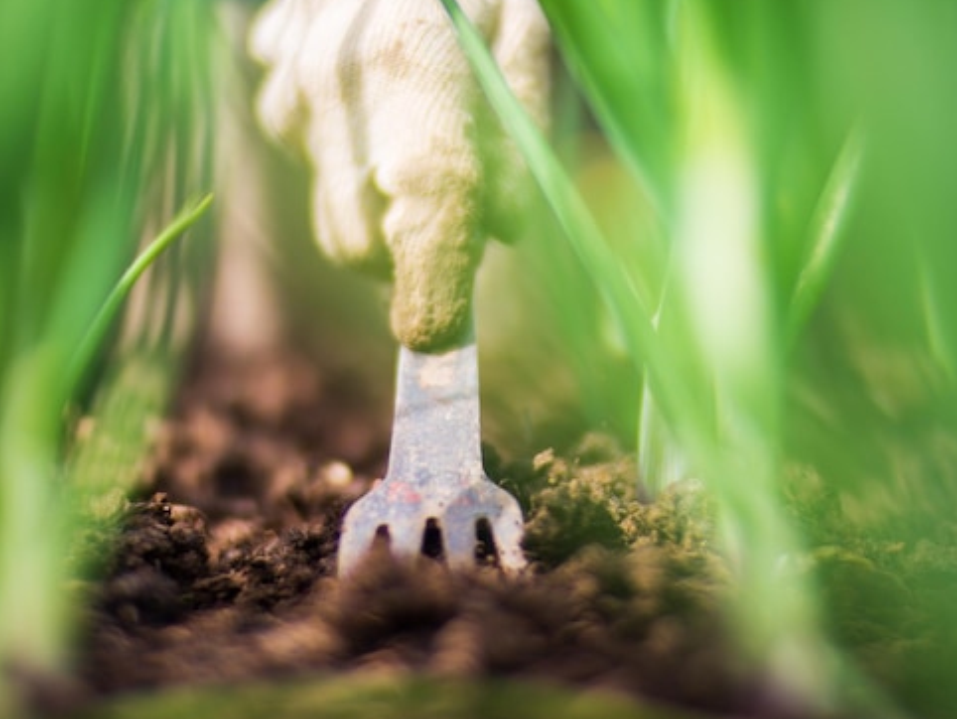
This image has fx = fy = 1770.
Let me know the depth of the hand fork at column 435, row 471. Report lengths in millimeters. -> ~627mm
